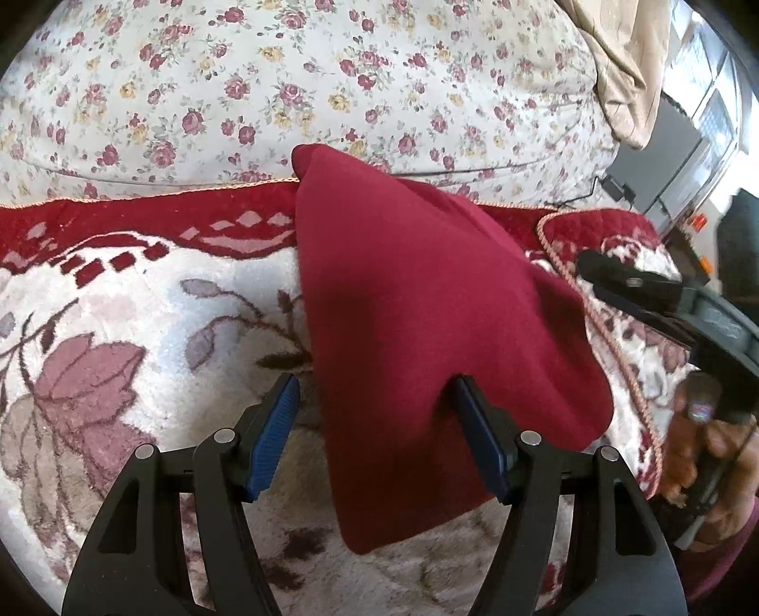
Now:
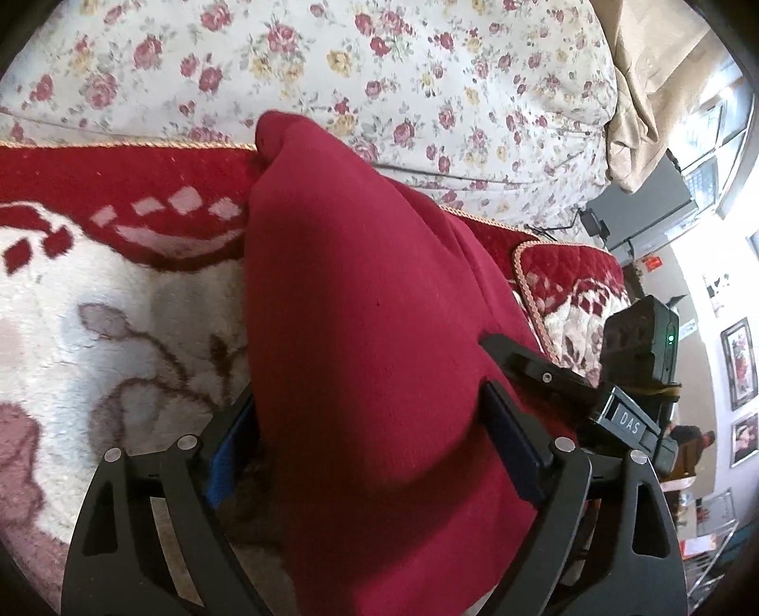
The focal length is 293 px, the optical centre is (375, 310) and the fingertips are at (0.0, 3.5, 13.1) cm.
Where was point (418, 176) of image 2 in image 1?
[430, 178]
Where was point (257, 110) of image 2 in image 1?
[287, 151]
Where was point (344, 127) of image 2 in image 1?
[357, 151]
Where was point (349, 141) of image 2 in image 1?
[365, 160]
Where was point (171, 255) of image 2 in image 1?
[245, 250]
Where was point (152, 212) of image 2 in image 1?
[225, 228]
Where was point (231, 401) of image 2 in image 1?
[294, 327]
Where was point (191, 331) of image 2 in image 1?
[264, 289]
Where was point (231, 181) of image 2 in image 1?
[280, 202]
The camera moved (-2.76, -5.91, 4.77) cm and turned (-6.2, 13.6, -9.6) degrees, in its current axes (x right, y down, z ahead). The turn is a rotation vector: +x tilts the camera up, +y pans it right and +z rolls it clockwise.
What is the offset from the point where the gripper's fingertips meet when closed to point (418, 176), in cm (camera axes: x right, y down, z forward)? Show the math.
In image 1: (430, 178)
Lens distortion: too large to triangulate
Depth by eye ~ 31.1 cm
Right of the camera ~ 4.9 cm
Down from the camera ~ -15.5 cm
From the fingertips = (right, down, depth) - fingertips = (4.9, -15.5, 31.1) - (0.0, 3.5, 13.1) = (4.9, -19.0, 18.0) cm
Would closing now pinch that exact spot? no
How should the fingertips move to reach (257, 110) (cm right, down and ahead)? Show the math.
In image 1: (287, 151)
Lens distortion: too large to triangulate
Depth by eye ~ 18.8 cm
Right of the camera ~ -9.9 cm
Down from the camera ~ -16.8 cm
From the fingertips = (right, down, depth) - fingertips = (-9.9, -16.8, 18.8) - (0.0, 3.5, 13.1) = (-9.9, -20.3, 5.7) cm
Would closing now pinch that exact spot? no
